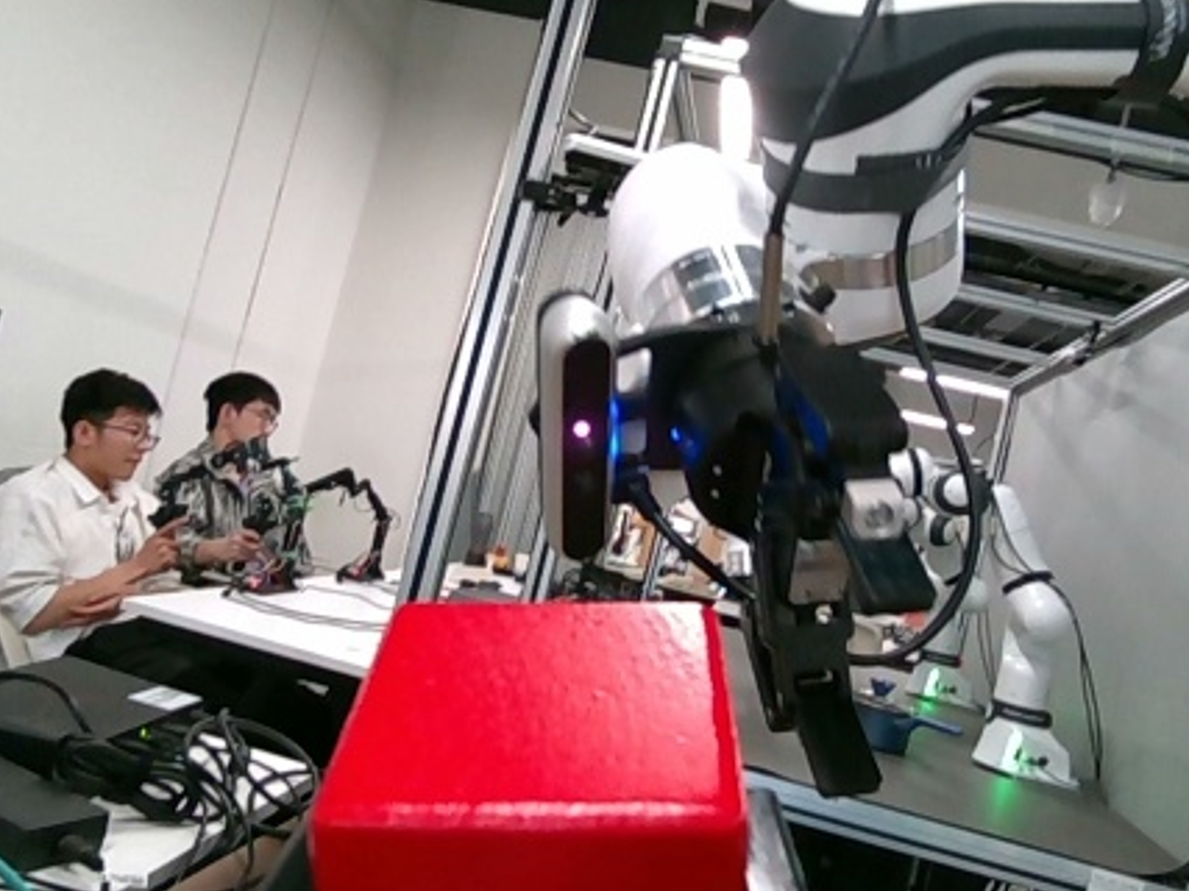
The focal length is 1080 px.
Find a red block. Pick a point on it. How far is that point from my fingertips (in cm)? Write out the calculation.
Where the fingertips would meet: pixel (545, 846), depth ~ 16.4 cm
Red block: pixel (533, 803), depth ~ 12.5 cm
Forward = object depth - fingertip depth = 12.5 - 16.4 = -3.9 cm
Right of the fingertips ~ 0.1 cm
Down from the fingertips ~ -2.0 cm
Distance = sqrt(forward**2 + right**2 + down**2) = sqrt((-3.9)**2 + 0.1**2 + (-2.0)**2) = 4.4 cm
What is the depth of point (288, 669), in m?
1.89
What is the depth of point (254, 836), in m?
0.97
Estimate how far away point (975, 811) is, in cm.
193.3
